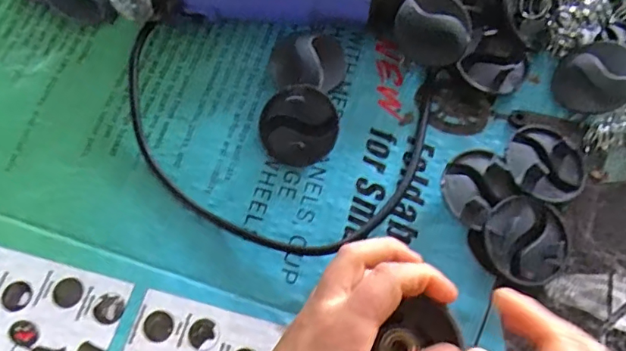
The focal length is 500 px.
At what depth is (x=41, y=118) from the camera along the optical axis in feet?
1.21

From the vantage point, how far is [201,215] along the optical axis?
1.123 ft

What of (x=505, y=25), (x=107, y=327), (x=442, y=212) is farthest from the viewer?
(x=505, y=25)

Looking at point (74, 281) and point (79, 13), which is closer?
point (74, 281)

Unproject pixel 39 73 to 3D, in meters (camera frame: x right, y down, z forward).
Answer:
(-0.210, -0.078, 0.384)

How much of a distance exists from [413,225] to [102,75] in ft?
0.84

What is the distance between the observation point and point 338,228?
0.34 m

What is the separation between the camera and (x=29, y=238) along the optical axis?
33.5 cm

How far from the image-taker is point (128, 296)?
32.2 cm

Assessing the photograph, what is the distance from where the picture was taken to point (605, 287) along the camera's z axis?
1.086ft

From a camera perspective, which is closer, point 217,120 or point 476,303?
point 476,303

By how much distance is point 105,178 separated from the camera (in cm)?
35.0

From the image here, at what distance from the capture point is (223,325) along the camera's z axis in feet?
1.04

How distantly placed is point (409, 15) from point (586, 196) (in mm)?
181

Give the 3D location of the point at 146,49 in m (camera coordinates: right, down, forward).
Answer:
(-0.129, -0.097, 0.386)

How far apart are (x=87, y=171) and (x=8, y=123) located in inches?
2.83

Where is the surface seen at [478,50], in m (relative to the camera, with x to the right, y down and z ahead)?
(0.129, -0.097, 0.389)

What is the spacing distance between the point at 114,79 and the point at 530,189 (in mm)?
311

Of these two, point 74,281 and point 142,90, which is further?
point 142,90

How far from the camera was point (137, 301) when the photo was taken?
0.32 meters

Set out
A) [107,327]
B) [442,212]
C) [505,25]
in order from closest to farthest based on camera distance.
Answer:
[107,327] → [442,212] → [505,25]

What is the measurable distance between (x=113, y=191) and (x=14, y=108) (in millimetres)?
103

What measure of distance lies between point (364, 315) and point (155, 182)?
0.18 metres
